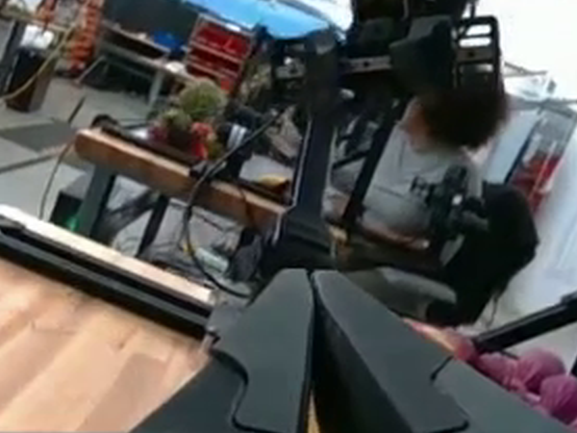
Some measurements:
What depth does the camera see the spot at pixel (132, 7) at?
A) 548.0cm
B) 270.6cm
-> A) 548.0cm
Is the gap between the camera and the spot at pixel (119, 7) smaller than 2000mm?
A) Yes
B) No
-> B) No
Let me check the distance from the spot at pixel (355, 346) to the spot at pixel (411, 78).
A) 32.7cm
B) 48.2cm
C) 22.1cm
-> B) 48.2cm
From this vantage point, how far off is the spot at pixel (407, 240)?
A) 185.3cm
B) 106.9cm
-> A) 185.3cm
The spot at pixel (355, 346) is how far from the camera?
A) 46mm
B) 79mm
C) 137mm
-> B) 79mm
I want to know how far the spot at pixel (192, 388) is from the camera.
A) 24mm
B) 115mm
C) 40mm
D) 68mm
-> D) 68mm
